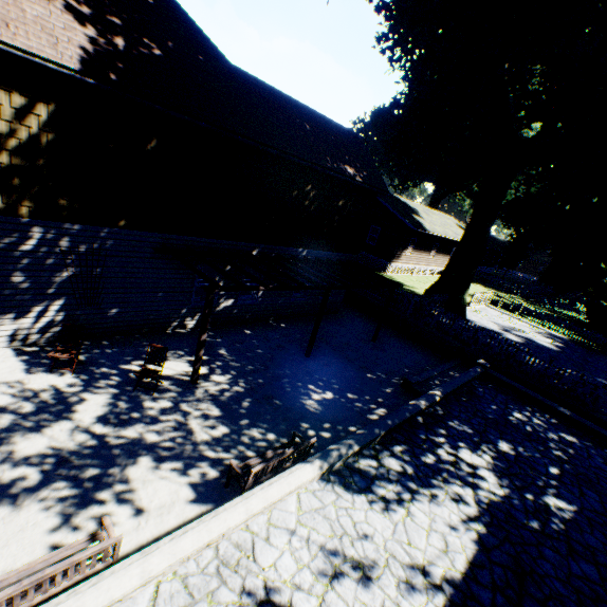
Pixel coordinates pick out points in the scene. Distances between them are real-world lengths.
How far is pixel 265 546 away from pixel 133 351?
24.8 feet

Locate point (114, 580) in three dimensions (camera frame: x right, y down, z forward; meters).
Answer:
(-2.18, 3.21, 3.90)

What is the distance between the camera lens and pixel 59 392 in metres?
8.22

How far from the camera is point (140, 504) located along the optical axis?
6.17 meters

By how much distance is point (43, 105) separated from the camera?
7.86 m

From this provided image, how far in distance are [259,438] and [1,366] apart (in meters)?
6.58

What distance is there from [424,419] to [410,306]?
32.9 ft

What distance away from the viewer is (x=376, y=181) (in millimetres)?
16893

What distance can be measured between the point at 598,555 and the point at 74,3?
17.1m

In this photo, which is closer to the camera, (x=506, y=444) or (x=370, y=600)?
(x=370, y=600)

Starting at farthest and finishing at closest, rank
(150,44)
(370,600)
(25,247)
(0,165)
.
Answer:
(150,44), (25,247), (0,165), (370,600)

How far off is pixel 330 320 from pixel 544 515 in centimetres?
1200

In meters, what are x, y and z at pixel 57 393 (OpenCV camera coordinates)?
(-5.81, 2.16, 8.18)

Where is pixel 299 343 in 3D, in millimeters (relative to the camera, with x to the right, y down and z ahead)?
(-122, 1699, 14318)

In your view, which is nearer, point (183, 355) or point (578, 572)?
point (578, 572)

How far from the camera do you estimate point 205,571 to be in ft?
14.8

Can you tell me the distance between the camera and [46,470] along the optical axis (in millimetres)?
6352

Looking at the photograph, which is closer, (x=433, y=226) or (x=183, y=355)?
(x=183, y=355)

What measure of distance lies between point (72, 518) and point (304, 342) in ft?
32.3

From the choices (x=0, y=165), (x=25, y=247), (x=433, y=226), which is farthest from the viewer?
(x=433, y=226)

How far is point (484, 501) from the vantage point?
7037mm

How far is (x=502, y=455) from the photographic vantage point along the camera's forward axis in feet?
28.9

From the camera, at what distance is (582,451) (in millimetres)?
10134
